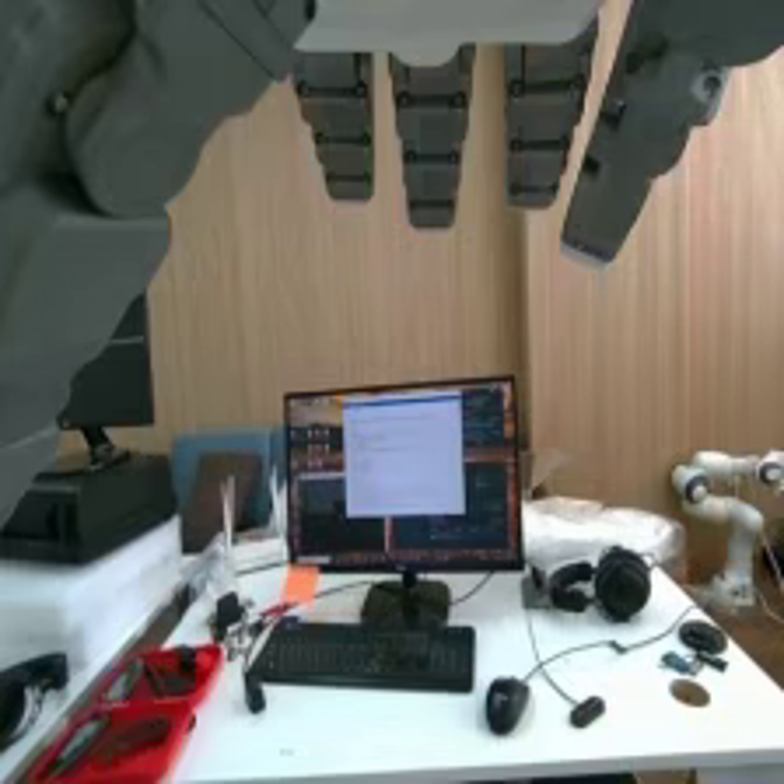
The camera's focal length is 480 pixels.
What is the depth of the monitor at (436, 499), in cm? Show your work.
Real size ≈ 52.7 cm
Edge pixels: (287, 503), (518, 497)
Size in pixels = √((518 - 287)² + (503 - 497)²) = 231 px
Depth = focal length × real size / size in pixels = 480 × 52.7 / 231 = 109.5 cm
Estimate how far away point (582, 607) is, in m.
1.002
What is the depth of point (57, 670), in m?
0.925
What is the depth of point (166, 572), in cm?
126.8
